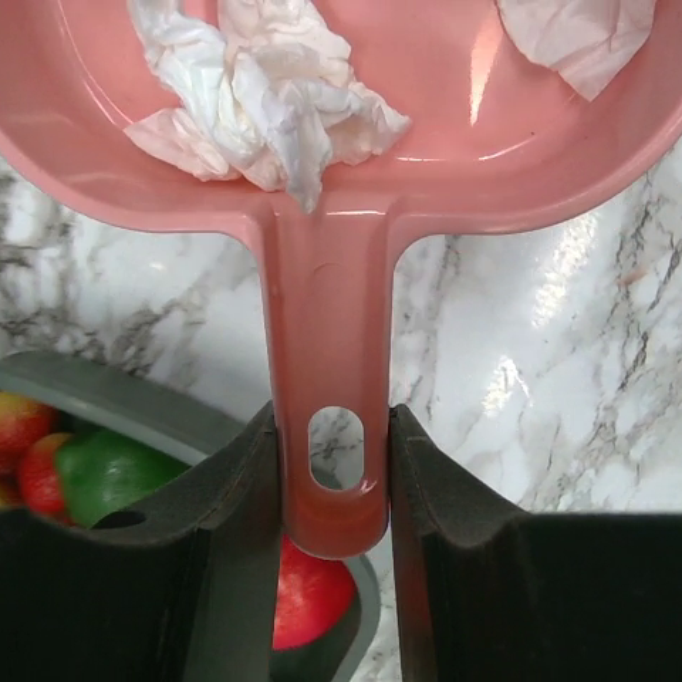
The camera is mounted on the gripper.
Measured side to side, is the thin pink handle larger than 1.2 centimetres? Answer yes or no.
Yes.
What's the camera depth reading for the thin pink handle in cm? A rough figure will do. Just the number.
11
